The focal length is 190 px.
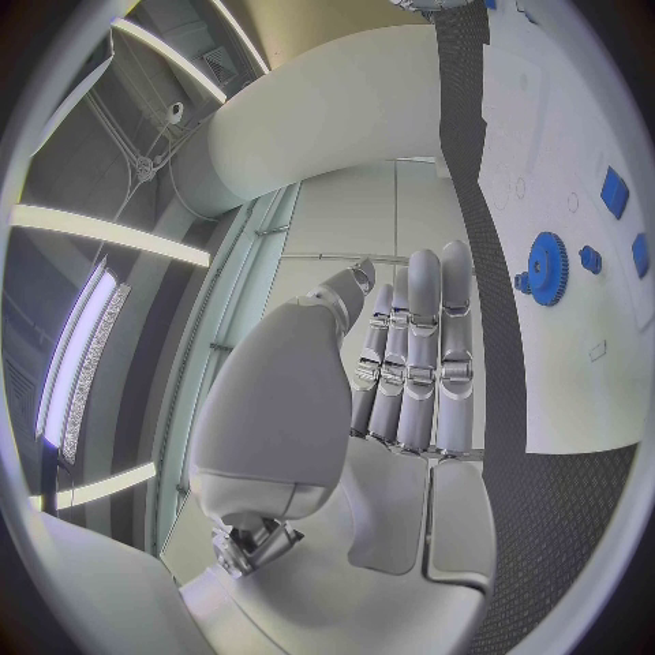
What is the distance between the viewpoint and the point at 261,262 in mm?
1775

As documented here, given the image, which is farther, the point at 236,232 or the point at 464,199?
the point at 236,232

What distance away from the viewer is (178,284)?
4.669 ft

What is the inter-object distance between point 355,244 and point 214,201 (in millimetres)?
1498

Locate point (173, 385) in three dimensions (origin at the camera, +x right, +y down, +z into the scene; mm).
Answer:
(-1288, 367, 1183)

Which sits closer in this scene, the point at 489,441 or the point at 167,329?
the point at 489,441

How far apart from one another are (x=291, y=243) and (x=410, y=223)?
0.946 m

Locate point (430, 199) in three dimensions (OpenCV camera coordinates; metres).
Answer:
(0.739, -0.773, 1.146)

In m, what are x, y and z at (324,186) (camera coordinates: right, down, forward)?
(-0.066, -1.077, 1.556)

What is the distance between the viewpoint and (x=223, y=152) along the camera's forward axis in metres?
1.144

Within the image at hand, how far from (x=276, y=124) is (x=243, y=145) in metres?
0.342

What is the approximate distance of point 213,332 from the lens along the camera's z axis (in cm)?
158.7

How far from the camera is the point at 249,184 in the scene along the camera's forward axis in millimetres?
1415

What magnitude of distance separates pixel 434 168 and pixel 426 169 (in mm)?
76

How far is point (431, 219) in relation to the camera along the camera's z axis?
1.107 metres

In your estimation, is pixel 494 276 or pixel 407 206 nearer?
pixel 494 276

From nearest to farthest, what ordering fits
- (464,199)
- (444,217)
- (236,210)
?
(464,199), (444,217), (236,210)

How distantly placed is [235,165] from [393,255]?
145.3 centimetres

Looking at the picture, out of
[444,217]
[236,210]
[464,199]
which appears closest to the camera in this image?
[464,199]

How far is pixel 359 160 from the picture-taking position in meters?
1.083

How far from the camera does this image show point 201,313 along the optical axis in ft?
4.762

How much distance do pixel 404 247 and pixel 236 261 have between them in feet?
5.310

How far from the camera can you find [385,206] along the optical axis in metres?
1.256
